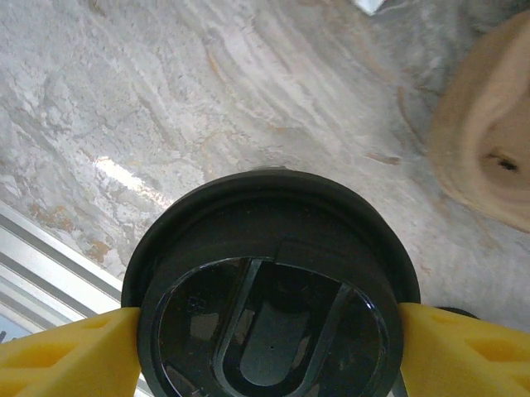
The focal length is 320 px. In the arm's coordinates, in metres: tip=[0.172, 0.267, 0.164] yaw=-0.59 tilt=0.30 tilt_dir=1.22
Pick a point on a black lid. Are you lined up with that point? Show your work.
Black lid: pixel (277, 279)
Where the gripper would land: (269, 321)
Error right in the image ≈ 0.003 m
Error up in the image ≈ 0.015 m
Image right, in the arm's axes = (cos(yaw), sin(yaw)) = (cos(-0.59), sin(-0.59)) = (0.831, -0.556)
Image up, in the arm's axes = (-sin(yaw), cos(yaw)) = (0.556, 0.831)
Move = error right × image right + error up × image up = 0.003 × (0.831, -0.556) + 0.015 × (0.556, 0.831) = (0.011, 0.011) m
Goal = tip + move = (0.172, 0.267) + (0.011, 0.011) = (0.183, 0.278) m
Distance to move = √(0.011² + 0.011²) = 0.016 m
Lined up (within 0.02 m)? 0.016 < 0.02, so yes
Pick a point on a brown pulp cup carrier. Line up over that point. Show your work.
Brown pulp cup carrier: pixel (479, 138)
Where the gripper would land: (269, 321)
Error right in the image ≈ 0.094 m
Error up in the image ≈ 0.053 m
Image right, in the arm's axes = (cos(yaw), sin(yaw)) = (cos(-0.59), sin(-0.59)) = (0.831, -0.556)
Image up, in the arm's axes = (-sin(yaw), cos(yaw)) = (0.556, 0.831)
Move = error right × image right + error up × image up = 0.094 × (0.831, -0.556) + 0.053 × (0.556, 0.831) = (0.108, -0.008) m
Goal = tip + move = (0.172, 0.267) + (0.108, -0.008) = (0.280, 0.259) m
Distance to move = √(0.108² + (-0.008)²) = 0.108 m
Lined up before moving (within 0.02 m)? 0.108 ≥ 0.02, so no
